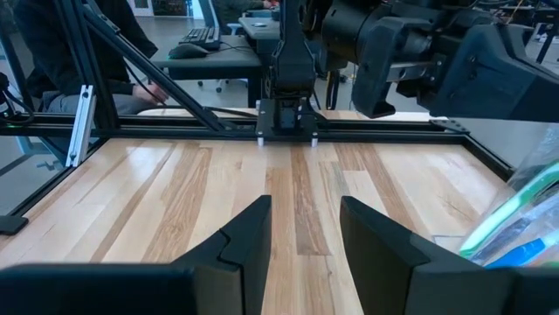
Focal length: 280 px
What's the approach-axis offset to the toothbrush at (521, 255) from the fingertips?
The toothbrush at (521, 255) is 3.0 in ahead.
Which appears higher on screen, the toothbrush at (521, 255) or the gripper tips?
In the frame, the gripper tips appear higher than the toothbrush at (521, 255).
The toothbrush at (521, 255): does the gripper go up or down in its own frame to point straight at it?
You'd move down.
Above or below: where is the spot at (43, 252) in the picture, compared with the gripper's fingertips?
The spot at (43, 252) appears below the gripper's fingertips in the picture.
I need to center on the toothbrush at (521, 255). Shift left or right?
Should be right.
